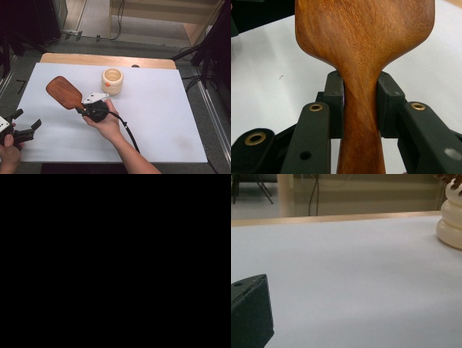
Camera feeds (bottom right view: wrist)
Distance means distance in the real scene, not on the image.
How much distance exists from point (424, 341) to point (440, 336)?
18 mm

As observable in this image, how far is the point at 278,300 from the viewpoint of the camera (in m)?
0.234

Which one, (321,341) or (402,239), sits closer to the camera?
(321,341)

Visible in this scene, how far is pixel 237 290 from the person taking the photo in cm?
8.1

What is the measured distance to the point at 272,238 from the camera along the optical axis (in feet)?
1.223

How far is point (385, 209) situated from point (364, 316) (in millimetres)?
1677

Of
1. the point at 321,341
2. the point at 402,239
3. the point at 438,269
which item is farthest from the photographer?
the point at 402,239

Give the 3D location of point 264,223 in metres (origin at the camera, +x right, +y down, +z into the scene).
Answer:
(-0.156, -0.071, 0.484)

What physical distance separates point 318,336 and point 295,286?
0.260 ft

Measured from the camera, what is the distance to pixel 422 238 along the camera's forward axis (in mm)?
420

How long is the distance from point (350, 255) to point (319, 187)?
4.434ft

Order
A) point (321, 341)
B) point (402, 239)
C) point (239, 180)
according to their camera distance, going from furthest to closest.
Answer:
1. point (239, 180)
2. point (402, 239)
3. point (321, 341)

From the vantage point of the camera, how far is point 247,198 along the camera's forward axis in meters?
3.319

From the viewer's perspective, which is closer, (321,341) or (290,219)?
(321,341)

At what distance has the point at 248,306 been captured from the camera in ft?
0.261

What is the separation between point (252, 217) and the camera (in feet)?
8.808

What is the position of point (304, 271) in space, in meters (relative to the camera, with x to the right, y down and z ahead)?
(-0.048, 0.013, 0.287)

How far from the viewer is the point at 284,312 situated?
0.219 meters

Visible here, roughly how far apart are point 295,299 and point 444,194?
1.983 metres

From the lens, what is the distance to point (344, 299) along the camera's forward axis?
24.2cm

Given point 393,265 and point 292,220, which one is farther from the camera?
point 292,220

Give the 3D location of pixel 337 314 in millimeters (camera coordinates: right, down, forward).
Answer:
(-8, 50, 219)

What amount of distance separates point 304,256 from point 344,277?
6.9cm
